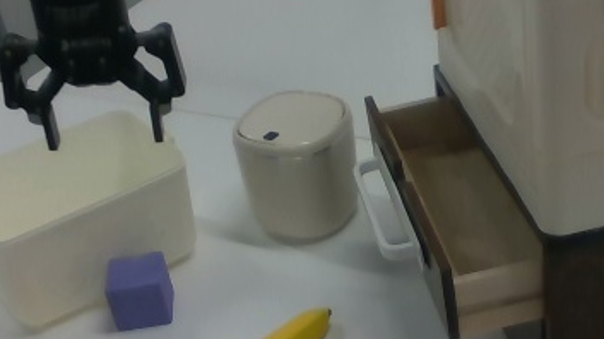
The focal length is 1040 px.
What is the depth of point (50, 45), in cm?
85.8
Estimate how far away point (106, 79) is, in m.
0.88
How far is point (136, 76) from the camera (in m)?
0.88
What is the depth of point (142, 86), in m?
0.88
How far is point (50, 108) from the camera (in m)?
0.91
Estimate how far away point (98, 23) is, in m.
0.83
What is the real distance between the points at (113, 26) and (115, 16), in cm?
0.8
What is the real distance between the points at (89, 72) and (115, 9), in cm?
6.6
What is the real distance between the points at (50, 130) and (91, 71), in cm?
7.0
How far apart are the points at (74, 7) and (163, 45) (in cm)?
8.2
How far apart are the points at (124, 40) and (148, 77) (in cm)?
5.0
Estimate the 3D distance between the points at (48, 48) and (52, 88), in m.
0.03
